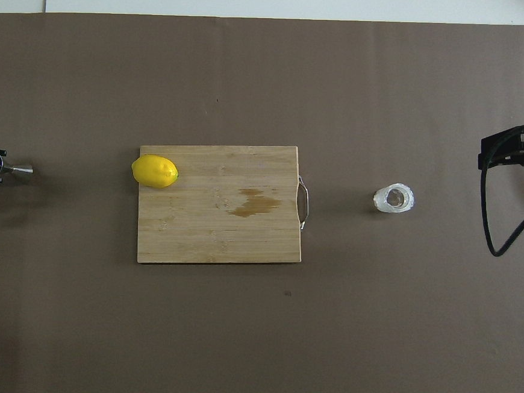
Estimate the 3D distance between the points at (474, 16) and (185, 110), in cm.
69.2
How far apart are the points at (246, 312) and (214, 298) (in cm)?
7.2
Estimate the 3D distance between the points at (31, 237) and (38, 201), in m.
0.077
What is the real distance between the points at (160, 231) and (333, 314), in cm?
39.4
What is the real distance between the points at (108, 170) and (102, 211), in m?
0.089
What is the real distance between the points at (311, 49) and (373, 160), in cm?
28.2
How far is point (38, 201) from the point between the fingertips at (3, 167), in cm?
12.6
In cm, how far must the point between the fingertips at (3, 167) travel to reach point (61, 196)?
13.9
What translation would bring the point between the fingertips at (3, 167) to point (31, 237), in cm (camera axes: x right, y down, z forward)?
0.9, 14.4, 9.3
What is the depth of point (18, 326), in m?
0.822
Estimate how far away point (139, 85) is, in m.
0.909
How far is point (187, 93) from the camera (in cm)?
90.5
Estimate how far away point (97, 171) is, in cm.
88.2
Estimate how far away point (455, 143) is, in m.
0.894
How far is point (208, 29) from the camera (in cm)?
92.9
